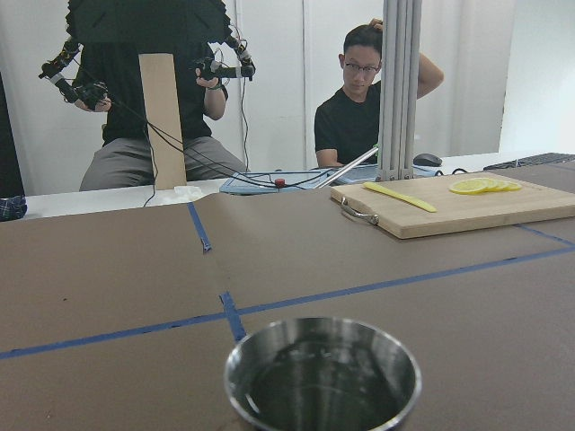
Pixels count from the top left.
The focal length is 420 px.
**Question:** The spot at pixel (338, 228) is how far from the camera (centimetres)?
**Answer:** 56.9cm

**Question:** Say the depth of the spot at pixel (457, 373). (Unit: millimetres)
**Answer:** 278mm

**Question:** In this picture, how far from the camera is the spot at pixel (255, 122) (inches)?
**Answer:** 104.5in

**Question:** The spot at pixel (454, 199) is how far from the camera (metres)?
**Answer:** 0.624m

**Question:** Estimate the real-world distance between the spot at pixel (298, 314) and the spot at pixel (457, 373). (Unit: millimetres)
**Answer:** 132mm

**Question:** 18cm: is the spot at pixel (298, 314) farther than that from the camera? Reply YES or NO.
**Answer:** YES

